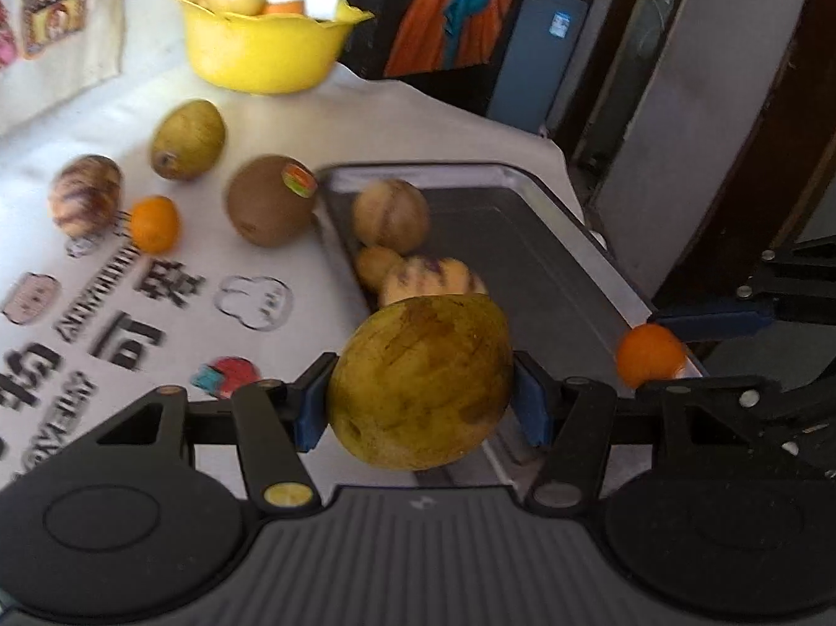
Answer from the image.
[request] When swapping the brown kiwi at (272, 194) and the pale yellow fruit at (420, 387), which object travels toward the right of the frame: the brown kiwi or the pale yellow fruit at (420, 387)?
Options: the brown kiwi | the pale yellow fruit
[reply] the brown kiwi
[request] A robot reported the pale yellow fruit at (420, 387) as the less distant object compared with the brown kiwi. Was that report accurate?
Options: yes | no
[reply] yes
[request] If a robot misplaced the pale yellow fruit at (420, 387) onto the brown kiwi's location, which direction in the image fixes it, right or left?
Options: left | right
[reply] right
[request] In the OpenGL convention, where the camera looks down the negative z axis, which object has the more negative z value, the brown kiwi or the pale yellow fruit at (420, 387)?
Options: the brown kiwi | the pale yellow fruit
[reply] the brown kiwi
